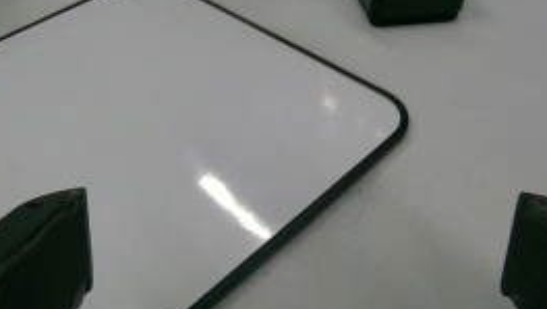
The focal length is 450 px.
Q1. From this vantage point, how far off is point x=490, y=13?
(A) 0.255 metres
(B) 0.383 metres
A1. (A) 0.255 metres

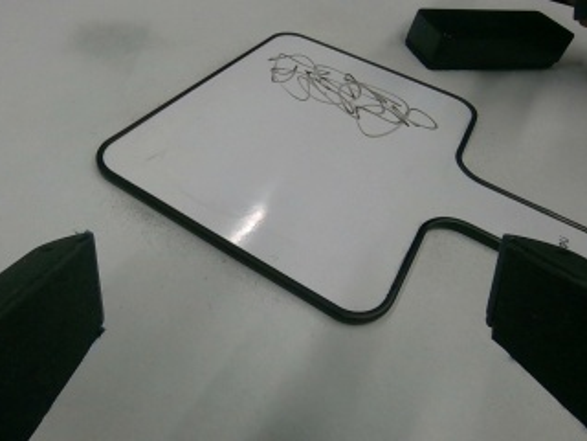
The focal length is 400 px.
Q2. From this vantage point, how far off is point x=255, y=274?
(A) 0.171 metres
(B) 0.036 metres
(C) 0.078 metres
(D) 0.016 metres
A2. (A) 0.171 metres

